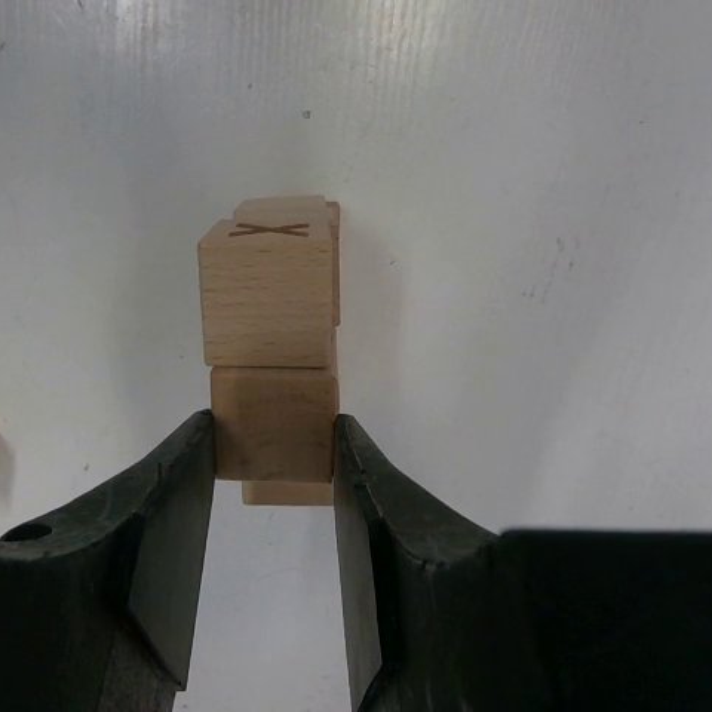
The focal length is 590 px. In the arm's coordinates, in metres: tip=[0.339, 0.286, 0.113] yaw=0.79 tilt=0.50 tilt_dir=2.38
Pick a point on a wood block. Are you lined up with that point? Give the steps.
Wood block: at (275, 414)
Where the gripper would land: (274, 425)
Error right in the image ≈ 0.001 m
Error up in the image ≈ 0.005 m
Image right, in the arm's axes = (cos(yaw), sin(yaw)) = (cos(0.79), sin(0.79)) = (0.704, 0.710)
Image up, in the arm's axes = (-sin(yaw), cos(yaw)) = (-0.710, 0.704)
Move = error right * image right + error up * image up = 0.001 * (0.704, 0.710) + 0.005 * (-0.710, 0.704) = (-0.003, 0.004) m
Goal = tip + move = (0.339, 0.286) + (-0.003, 0.004) = (0.336, 0.290) m
Distance to move = sqrt((-0.003)^2 + 0.004^2) = 0.005 m
Lined up (within 0.02 m)? 0.005 < 0.02, so yes
